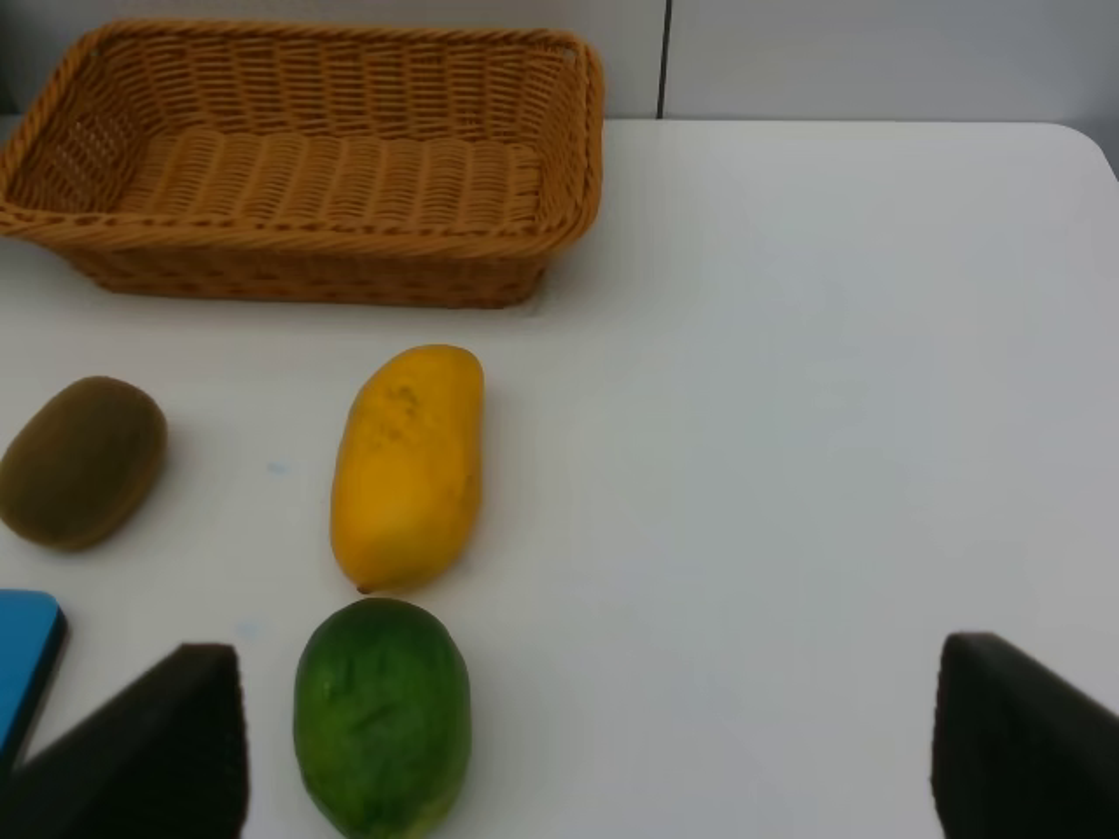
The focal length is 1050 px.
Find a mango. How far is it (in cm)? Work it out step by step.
Location: (410, 462)
Edges: (337, 467), (482, 470)
Apparent size = √((482 − 337)² + (470 − 467)²) = 145 px
Actual size ≈ 5.8 cm
Depth = focal length × actual size / apparent size = 1050 × 5.8 / 145 = 42.0 cm
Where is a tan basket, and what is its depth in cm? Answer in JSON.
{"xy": [305, 165], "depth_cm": 60.1}
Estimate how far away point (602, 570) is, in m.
0.433
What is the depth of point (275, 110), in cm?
60.5
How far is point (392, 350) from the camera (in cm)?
51.3
